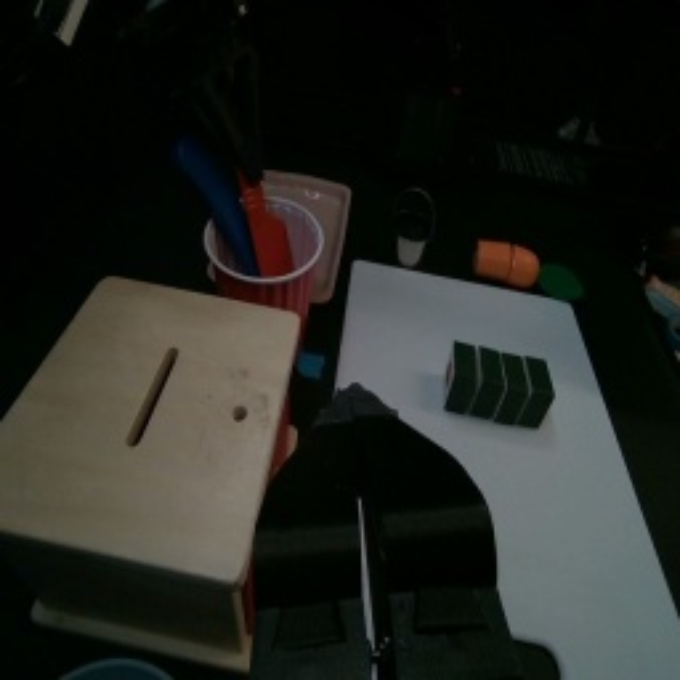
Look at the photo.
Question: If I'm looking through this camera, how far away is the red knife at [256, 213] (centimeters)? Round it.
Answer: 35

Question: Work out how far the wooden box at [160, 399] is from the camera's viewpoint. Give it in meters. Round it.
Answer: 0.25

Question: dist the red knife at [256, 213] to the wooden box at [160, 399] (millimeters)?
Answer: 153

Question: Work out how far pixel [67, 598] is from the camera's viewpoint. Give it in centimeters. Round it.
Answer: 25

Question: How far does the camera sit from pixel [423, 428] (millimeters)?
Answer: 387

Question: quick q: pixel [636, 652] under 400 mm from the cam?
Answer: Yep

